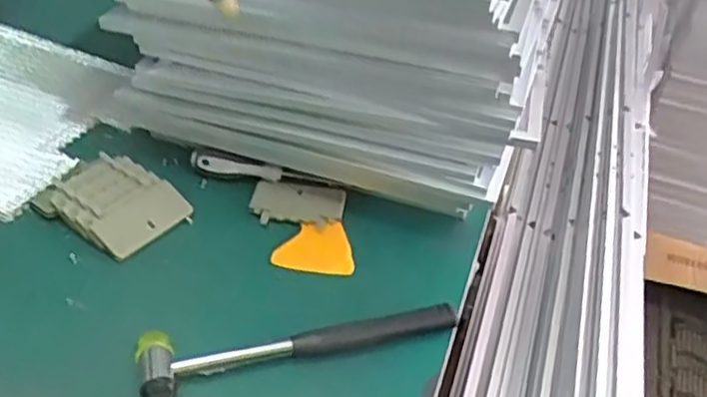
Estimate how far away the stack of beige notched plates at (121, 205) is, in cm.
64.5
